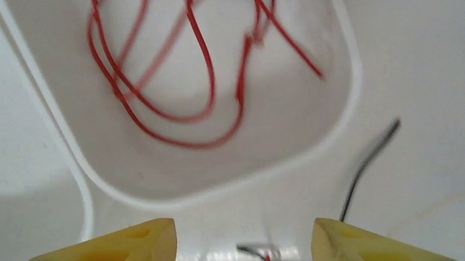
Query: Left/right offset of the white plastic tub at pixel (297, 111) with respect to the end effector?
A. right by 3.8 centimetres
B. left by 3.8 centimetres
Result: A. right by 3.8 centimetres
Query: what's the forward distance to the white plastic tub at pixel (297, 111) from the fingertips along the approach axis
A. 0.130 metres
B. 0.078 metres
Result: A. 0.130 metres
